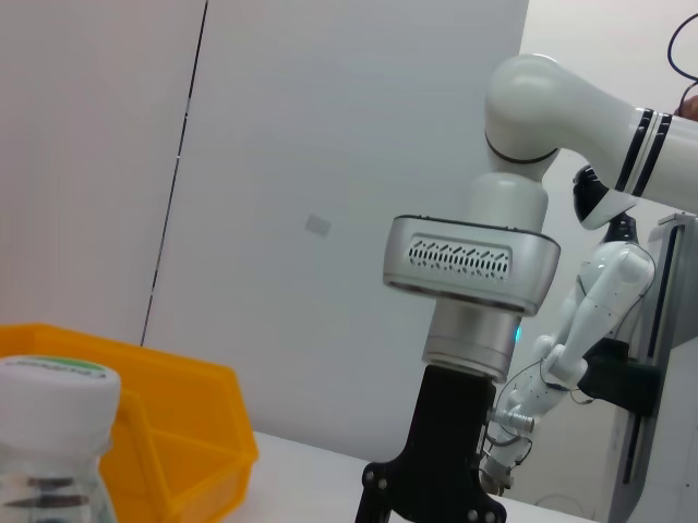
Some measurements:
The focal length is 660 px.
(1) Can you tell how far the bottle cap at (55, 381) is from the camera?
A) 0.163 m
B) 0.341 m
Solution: A
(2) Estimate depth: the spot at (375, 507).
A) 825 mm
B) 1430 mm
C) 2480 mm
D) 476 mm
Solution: D
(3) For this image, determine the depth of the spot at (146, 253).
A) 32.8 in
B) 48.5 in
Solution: A
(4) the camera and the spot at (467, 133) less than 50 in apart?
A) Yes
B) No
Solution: A
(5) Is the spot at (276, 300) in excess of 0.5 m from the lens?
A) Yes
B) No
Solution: A
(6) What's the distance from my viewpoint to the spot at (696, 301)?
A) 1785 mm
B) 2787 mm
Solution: A
